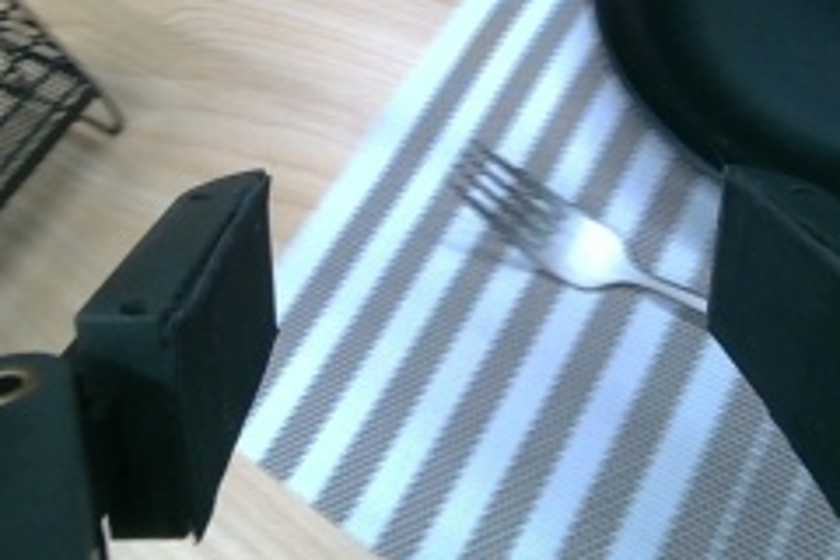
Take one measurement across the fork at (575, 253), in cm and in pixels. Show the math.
Physical size ≈ 2.4 cm
Opposite edges: (558, 279), (597, 221)
Apparent size = √((597 - 558)² + (279 - 221)²) = 70 px
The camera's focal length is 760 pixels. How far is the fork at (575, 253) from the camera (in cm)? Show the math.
Depth = focal length × physical size / apparent size = 760 × 2.4 / 70 = 26.1 cm
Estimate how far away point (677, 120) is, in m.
0.235
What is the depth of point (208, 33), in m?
0.337
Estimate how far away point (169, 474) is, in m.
0.070
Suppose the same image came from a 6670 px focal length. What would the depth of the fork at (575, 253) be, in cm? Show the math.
Depth = focal length × physical size / apparent size = 6670 × 2.4 / 70 = 228.7 cm
